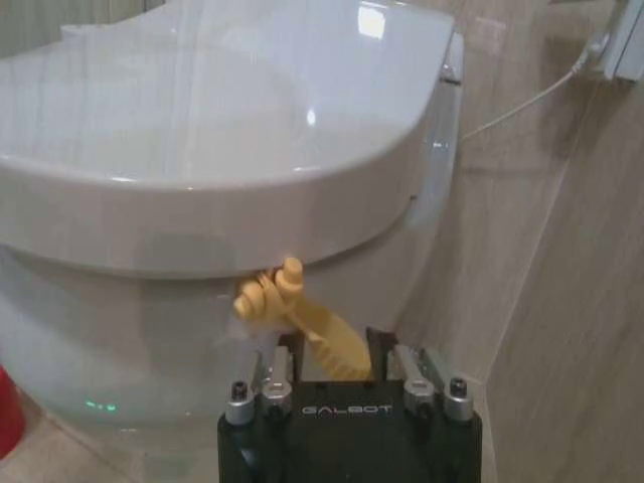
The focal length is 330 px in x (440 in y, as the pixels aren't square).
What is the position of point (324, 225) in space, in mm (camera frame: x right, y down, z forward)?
(-1, -8, 177)

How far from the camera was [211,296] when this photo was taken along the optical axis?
0.554 feet

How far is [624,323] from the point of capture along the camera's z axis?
0.429 m

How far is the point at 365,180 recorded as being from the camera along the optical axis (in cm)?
18.6

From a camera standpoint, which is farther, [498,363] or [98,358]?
[498,363]

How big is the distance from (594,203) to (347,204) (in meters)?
0.606

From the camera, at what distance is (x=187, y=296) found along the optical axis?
168 millimetres

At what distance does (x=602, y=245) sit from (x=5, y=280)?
2.325ft

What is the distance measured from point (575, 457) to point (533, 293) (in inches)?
12.11

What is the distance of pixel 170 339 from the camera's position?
0.575 ft

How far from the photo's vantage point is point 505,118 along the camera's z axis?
0.646 meters

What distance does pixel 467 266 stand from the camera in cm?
74.7

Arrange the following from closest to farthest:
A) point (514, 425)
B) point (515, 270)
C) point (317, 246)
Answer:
1. point (317, 246)
2. point (514, 425)
3. point (515, 270)

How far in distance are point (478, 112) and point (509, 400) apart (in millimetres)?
458

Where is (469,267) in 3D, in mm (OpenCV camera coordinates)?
(331, 37, 746)

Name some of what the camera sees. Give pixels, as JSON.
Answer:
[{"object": "yellow tie", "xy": [299, 316]}]

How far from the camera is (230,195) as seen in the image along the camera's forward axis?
15.2 cm

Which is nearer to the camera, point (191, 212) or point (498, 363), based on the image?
point (191, 212)
